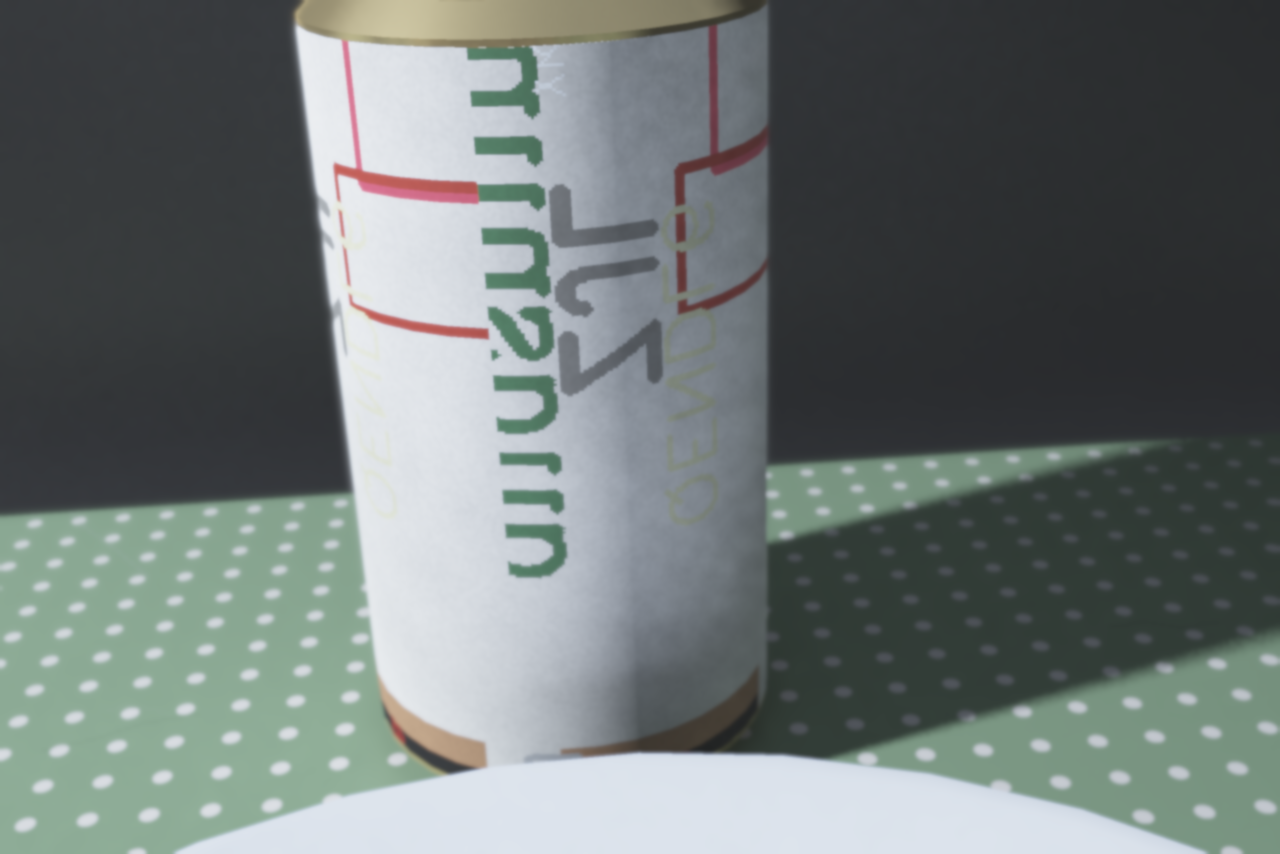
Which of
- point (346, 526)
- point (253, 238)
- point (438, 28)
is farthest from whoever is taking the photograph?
point (253, 238)

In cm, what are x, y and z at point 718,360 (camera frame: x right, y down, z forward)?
(1.1, -0.9, 20.7)

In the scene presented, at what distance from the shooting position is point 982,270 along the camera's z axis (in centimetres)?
36.8

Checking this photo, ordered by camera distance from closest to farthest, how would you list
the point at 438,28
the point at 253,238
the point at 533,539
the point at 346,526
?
the point at 438,28 → the point at 533,539 → the point at 346,526 → the point at 253,238

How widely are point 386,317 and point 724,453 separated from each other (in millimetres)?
52

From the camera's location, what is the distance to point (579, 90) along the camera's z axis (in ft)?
0.59

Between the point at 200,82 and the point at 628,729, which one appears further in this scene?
the point at 200,82

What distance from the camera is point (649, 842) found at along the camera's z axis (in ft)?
0.64

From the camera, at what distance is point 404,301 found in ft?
0.65

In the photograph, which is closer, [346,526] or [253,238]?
[346,526]

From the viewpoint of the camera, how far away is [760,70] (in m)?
0.20

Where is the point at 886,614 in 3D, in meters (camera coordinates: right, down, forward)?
(0.046, 0.035, 0.278)

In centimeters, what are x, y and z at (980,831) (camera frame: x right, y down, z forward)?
(4.4, 5.2, 19.0)

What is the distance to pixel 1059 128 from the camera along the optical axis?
35.5 centimetres

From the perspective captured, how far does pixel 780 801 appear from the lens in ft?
0.65

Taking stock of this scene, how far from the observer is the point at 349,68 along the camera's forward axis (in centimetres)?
18.8

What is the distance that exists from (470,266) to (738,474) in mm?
54

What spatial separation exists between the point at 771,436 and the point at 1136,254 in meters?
0.10

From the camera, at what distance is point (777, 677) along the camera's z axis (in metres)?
0.26

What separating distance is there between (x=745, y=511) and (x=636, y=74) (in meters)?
0.07

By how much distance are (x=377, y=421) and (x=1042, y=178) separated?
210 mm

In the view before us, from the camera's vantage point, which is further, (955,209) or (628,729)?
(955,209)

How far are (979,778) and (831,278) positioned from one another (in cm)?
16.2
